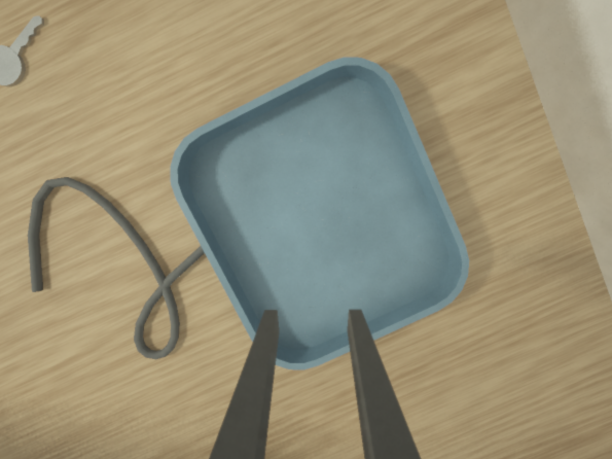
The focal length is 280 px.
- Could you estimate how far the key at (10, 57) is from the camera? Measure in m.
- 0.208 m
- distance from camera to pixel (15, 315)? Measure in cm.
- 23.6 cm
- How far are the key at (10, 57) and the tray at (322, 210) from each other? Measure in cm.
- 25.9 cm
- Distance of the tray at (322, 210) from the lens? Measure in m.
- 0.222 m
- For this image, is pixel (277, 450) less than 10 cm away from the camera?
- No
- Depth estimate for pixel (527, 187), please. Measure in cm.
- 22.2 cm
